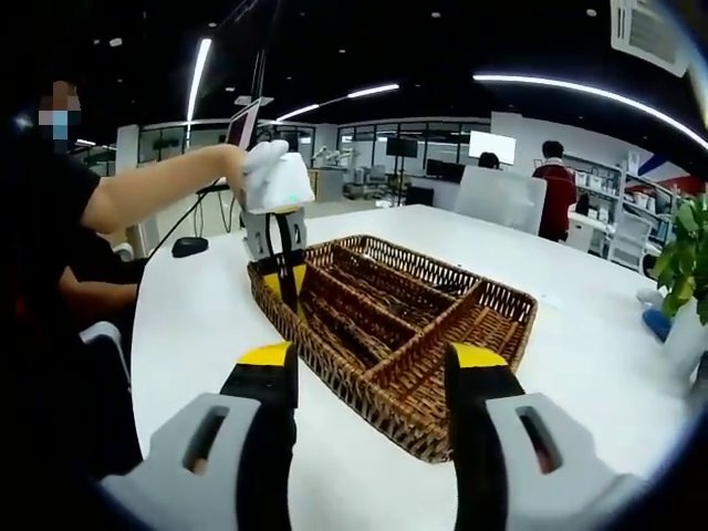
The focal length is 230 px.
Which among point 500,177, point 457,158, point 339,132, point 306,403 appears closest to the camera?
point 306,403

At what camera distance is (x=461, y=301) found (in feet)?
0.867

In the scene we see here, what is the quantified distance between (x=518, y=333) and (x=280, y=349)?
29.9 cm

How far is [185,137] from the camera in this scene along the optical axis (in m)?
4.029

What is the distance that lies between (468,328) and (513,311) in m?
0.081

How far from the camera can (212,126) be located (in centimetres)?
446.0

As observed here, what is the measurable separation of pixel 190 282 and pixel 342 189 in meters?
5.013

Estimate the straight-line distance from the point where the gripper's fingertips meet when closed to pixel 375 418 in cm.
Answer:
8.5

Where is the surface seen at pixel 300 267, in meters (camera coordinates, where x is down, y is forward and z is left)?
(0.026, 0.309, 0.089)

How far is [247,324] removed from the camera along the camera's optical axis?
0.870 ft

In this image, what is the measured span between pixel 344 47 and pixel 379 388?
12.325 feet

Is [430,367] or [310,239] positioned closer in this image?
[430,367]

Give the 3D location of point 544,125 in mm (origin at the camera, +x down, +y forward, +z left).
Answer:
(-2319, 3026, -3391)

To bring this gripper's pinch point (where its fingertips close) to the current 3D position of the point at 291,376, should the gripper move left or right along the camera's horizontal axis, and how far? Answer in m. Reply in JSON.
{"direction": "left", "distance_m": 0.042}

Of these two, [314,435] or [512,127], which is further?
[512,127]

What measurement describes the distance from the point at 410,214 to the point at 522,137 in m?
4.233

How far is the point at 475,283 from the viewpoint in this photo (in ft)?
0.995

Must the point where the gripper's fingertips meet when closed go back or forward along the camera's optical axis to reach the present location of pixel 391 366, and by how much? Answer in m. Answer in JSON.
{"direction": "forward", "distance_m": 0.053}

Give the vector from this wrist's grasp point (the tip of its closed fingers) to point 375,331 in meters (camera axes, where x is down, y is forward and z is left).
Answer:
(0.041, 0.132, 0.000)

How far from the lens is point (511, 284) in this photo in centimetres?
40.3

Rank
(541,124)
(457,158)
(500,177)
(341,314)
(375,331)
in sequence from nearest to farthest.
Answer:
(375,331) → (341,314) → (500,177) → (541,124) → (457,158)

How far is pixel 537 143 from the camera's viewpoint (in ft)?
10.608

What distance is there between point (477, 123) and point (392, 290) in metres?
5.358

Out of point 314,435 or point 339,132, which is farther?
point 339,132

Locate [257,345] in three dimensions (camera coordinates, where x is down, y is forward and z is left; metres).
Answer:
(0.114, 0.233, 0.126)

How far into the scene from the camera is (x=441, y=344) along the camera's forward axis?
24.7cm

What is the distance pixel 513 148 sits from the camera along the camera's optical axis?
2162mm
